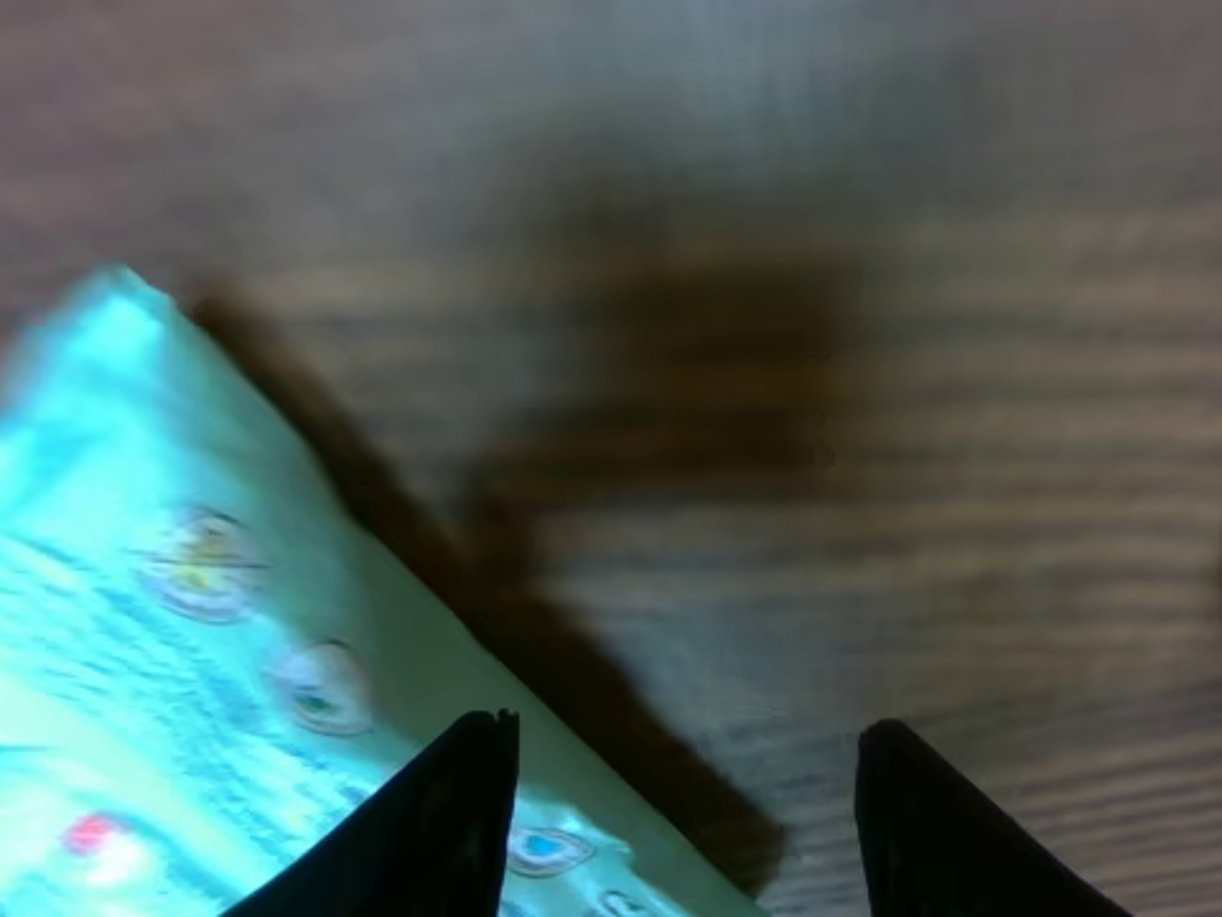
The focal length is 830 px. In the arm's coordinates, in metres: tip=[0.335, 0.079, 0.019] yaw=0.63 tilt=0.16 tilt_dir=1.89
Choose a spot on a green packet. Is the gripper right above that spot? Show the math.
Green packet: pixel (179, 663)
Going straight down, the gripper lands at: (680, 644)
Offset right in the image ≈ -0.062 m
Offset up in the image ≈ 0.006 m, ignoring height (the point only appears below the landing spot because of the viewpoint)
Image right, in the arm's axes = (cos(yaw), sin(yaw)) = (cos(0.63), sin(0.63)) = (0.808, 0.589)
Image up, in the arm's axes = (-sin(yaw), cos(yaw)) = (-0.589, 0.808)
Move = offset right × image right + offset up × image up = -0.062 × (0.808, 0.589) + 0.006 × (-0.589, 0.808) = (-0.054, -0.032) m
Target = tip + move = (0.335, 0.079) + (-0.054, -0.032) = (0.281, 0.047) m
Distance to move = √((-0.054)² + (-0.032)²) = 0.063 m
Lined up (within 0.02 m)? 0.063 ≥ 0.02, so no
